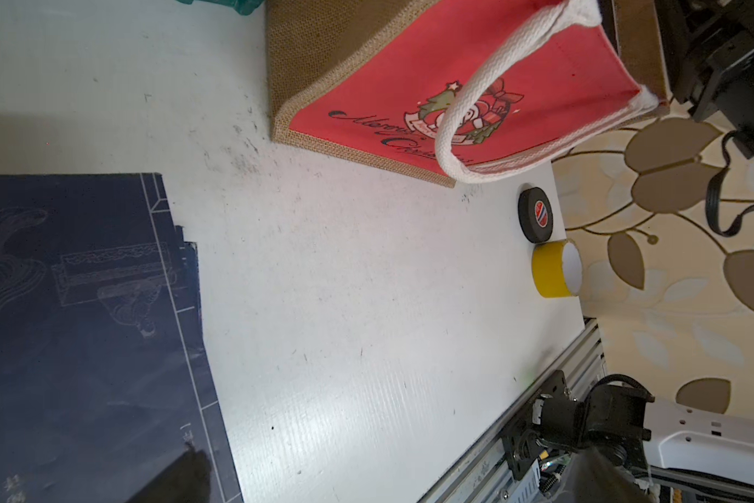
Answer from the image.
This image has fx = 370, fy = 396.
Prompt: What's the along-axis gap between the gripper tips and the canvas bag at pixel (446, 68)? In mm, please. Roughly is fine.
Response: 227 mm

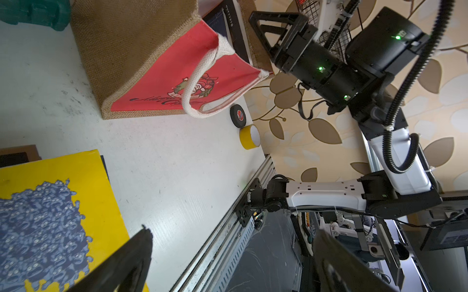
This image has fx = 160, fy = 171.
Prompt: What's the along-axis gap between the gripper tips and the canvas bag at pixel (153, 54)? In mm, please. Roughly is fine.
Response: 150 mm

